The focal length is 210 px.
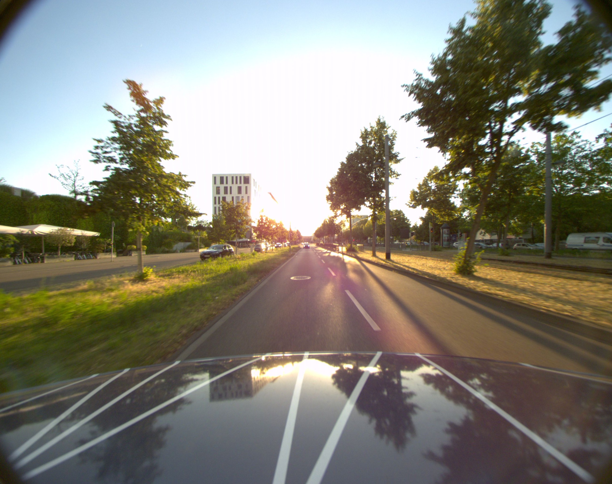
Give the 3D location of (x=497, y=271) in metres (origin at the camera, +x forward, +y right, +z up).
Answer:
(9.78, 8.64, -1.24)

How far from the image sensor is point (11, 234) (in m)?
14.9

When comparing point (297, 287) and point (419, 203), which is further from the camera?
point (419, 203)

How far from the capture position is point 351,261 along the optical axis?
17.7 metres

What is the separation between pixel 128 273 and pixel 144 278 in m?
6.04

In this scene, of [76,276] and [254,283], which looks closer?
[254,283]

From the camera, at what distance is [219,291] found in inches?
272

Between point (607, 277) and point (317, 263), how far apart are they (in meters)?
13.6

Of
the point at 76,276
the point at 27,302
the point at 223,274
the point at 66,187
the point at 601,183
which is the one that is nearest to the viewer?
the point at 27,302

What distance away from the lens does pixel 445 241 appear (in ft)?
137

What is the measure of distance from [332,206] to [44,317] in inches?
1085

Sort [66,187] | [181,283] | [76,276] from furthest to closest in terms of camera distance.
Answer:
[66,187]
[76,276]
[181,283]

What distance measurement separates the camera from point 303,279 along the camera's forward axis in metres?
9.50

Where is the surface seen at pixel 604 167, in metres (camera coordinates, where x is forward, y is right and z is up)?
(24.37, 33.72, 8.68)

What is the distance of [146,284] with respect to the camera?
25.5 feet

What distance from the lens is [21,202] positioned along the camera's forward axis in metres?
23.3

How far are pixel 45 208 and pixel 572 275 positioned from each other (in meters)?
42.4

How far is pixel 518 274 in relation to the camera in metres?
9.14

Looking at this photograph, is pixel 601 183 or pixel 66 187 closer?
pixel 601 183

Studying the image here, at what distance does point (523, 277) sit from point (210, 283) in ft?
39.7

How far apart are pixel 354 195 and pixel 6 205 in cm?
3494

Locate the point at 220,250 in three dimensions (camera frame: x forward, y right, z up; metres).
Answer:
(20.13, -8.08, -0.54)

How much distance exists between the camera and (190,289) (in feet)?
22.0
